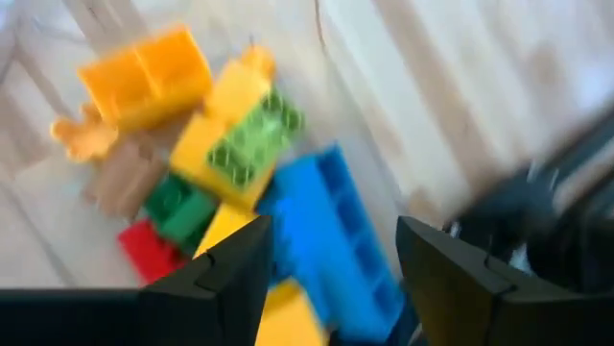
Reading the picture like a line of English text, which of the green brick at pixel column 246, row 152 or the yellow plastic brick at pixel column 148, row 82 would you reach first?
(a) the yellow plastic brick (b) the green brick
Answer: (a) the yellow plastic brick
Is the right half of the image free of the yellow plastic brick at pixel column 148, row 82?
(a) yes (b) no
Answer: (a) yes
